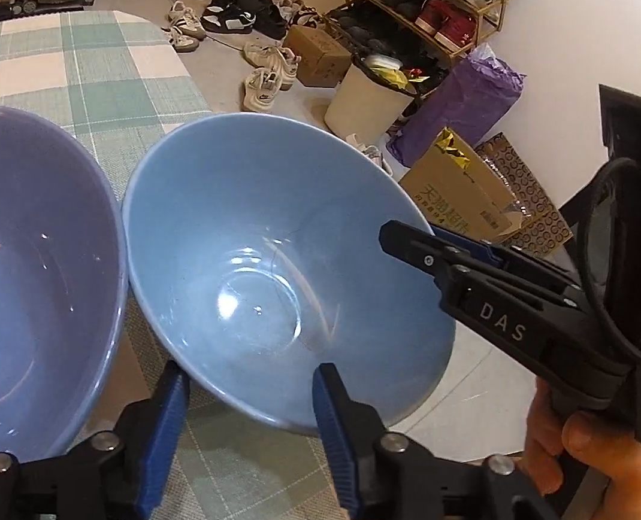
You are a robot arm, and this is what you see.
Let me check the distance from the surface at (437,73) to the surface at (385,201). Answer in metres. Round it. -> 1.6
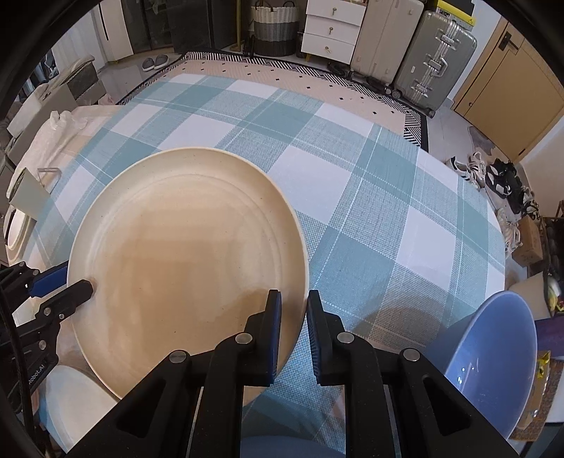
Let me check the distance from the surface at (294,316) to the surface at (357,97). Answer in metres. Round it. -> 1.4
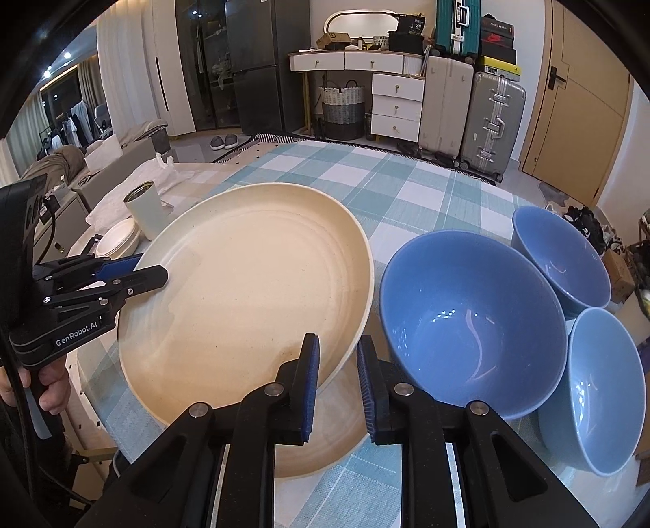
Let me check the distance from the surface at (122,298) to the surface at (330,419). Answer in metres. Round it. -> 0.2
